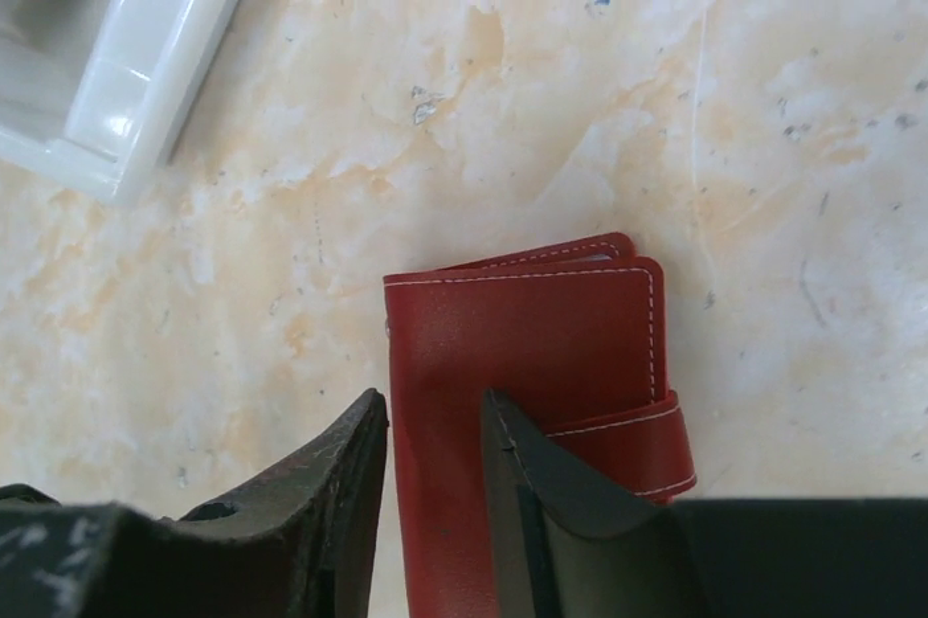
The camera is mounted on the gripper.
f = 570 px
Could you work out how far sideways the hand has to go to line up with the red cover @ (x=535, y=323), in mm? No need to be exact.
Roughly 24 mm to the right.
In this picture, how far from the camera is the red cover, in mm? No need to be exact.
Roughly 141 mm.
